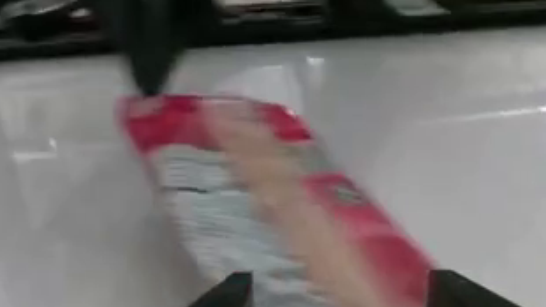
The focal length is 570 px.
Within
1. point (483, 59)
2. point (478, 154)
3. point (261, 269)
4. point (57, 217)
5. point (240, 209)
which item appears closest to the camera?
point (261, 269)

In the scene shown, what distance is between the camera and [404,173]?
31.6cm

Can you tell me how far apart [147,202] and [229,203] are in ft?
0.310

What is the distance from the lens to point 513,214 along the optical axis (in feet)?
0.922

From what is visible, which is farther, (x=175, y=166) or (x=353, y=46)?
(x=353, y=46)

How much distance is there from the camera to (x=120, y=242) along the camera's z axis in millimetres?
272

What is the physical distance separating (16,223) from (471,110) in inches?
11.21

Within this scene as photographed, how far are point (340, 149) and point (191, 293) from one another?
0.141 metres

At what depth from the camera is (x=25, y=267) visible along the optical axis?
25.9cm

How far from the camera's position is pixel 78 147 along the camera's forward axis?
355mm

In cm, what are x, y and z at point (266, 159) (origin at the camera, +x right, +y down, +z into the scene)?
(-0.3, 0.3, 24.5)

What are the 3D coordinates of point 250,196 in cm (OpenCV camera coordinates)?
(-0.9, 1.7, 22.5)

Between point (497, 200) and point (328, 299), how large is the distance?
0.148 metres

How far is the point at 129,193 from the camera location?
0.307 metres

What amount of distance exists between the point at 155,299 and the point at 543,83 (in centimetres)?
32.0

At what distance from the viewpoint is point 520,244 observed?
26.1 centimetres

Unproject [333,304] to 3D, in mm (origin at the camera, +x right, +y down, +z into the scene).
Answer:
(20, 50, 183)

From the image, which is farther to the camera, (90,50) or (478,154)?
(90,50)

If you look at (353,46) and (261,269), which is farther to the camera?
(353,46)

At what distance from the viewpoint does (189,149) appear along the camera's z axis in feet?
0.806

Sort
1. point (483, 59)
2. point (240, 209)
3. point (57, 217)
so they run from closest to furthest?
point (240, 209)
point (57, 217)
point (483, 59)

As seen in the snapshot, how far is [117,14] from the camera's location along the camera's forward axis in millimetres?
272
